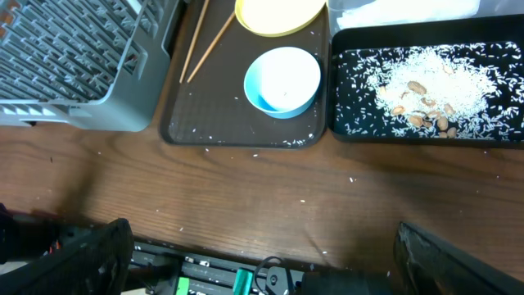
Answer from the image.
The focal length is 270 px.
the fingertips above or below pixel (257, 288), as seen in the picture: above
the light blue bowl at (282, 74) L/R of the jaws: right
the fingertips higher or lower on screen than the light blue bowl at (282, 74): lower
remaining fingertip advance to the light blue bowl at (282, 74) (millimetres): 388
